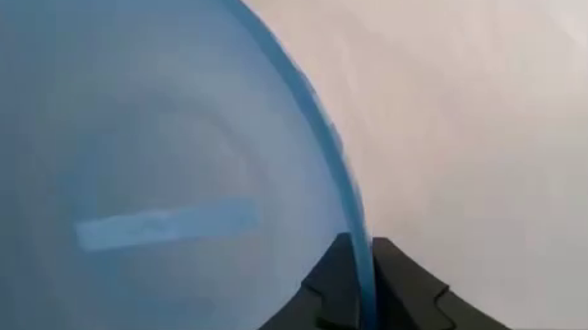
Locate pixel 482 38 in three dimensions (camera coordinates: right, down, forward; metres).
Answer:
(0.100, -0.067, 0.215)

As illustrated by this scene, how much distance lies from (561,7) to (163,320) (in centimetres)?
21.6

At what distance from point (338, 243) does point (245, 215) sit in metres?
0.05

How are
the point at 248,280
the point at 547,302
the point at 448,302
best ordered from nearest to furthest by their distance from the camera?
the point at 448,302 → the point at 248,280 → the point at 547,302

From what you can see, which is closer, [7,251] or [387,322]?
[387,322]

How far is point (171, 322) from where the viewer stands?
0.14 metres

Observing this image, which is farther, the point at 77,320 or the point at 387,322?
the point at 77,320

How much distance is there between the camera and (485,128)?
20.8cm

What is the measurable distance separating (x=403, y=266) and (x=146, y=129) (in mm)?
104

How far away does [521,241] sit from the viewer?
0.18m

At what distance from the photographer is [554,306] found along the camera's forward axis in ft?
0.56

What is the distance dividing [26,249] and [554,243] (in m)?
0.21

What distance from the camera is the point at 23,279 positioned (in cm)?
14.8

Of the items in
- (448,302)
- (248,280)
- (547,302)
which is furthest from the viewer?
(547,302)

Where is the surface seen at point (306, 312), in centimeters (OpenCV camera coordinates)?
(0.2, 2.3, 6.3)

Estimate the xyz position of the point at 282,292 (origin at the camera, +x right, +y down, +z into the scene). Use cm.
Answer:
(-0.4, 4.1, 13.3)

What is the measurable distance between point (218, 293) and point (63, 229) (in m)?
0.06

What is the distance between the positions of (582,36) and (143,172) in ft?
0.64

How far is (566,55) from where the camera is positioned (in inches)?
7.19

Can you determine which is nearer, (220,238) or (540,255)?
(220,238)

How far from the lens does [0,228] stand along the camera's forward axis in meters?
0.15

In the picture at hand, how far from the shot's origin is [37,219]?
0.15m

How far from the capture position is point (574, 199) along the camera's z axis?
17.2 cm
